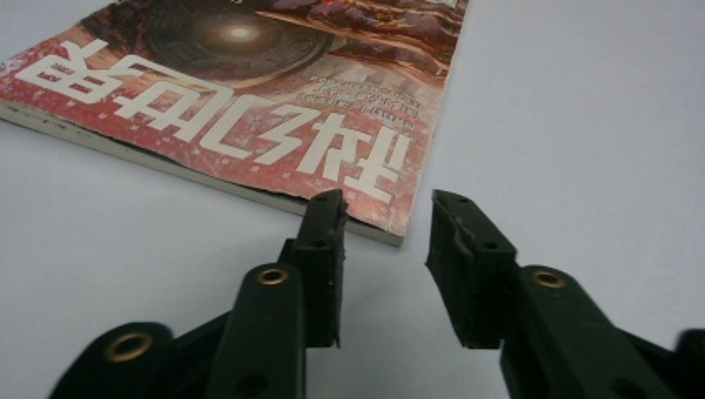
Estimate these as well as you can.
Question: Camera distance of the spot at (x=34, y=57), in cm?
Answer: 16.3

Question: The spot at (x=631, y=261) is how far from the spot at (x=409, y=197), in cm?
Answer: 9.2

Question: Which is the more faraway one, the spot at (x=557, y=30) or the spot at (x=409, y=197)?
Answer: spot at (x=557, y=30)

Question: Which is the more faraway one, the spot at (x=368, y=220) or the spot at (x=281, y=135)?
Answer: spot at (x=281, y=135)

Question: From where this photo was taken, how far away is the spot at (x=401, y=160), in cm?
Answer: 15.6

